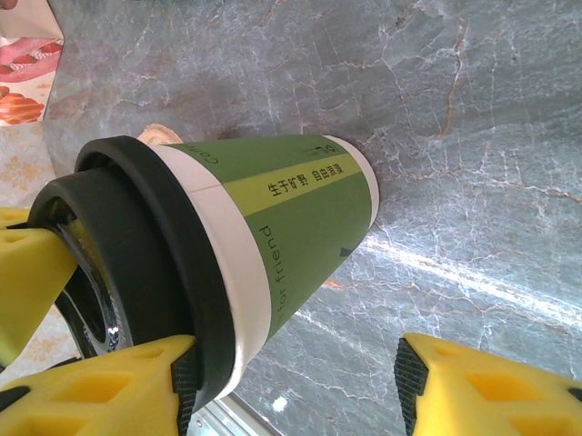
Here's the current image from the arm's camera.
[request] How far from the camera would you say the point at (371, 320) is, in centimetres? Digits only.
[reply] 20.8
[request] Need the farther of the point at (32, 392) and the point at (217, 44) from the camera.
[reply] point at (217, 44)
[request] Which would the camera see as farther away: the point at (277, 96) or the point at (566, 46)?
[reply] point at (277, 96)
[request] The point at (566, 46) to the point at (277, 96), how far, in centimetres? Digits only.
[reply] 13.3
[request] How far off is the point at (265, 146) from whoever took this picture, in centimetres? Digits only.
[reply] 13.2
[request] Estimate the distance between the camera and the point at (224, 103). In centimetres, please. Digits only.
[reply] 23.7
